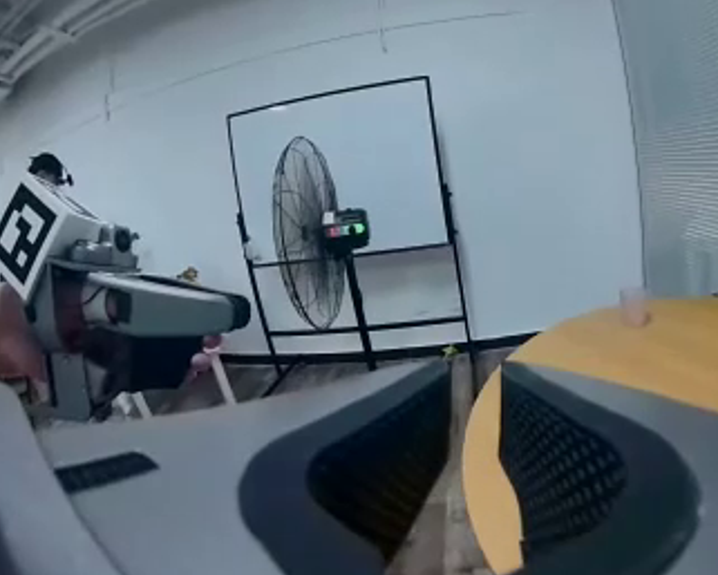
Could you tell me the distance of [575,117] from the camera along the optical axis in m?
1.534

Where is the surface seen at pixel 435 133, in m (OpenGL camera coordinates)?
(0.367, 0.807, -1.630)

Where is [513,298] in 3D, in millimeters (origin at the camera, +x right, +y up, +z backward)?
(985, -106, -2079)

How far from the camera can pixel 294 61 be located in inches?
80.07

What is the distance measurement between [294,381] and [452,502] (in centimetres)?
150.6

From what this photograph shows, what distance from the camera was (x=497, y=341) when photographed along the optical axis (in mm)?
2216

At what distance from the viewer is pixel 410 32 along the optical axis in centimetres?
171.8

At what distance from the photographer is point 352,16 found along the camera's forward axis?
1806 millimetres

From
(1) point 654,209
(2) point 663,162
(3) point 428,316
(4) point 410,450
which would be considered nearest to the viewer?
(4) point 410,450

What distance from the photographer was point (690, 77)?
69.9 cm

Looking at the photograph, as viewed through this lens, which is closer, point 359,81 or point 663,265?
point 663,265

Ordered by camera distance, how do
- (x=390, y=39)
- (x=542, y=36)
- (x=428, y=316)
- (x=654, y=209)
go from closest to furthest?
(x=654, y=209) → (x=542, y=36) → (x=390, y=39) → (x=428, y=316)

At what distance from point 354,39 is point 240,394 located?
252.9cm

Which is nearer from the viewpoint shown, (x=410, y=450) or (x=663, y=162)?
(x=410, y=450)

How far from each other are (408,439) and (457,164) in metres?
2.051

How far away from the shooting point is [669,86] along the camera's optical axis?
838 millimetres

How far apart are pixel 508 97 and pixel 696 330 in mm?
1664

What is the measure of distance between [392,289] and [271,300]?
0.847 metres

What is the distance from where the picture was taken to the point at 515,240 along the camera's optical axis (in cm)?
193.7

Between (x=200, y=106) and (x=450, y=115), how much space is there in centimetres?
189.0

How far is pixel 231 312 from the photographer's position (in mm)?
240

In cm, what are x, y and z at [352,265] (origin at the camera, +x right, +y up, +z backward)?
(-3.1, 9.7, -154.3)

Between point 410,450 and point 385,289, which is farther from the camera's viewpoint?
point 385,289
